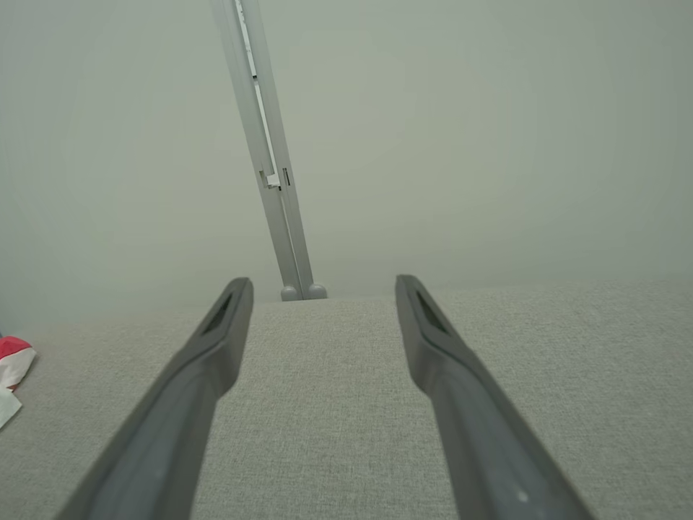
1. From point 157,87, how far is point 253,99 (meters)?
0.199m.
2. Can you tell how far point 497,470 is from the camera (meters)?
0.063m.
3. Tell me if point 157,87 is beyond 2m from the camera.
No.
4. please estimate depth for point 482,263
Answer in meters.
0.735m.
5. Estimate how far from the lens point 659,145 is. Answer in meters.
0.617m.
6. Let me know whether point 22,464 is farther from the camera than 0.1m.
Yes.
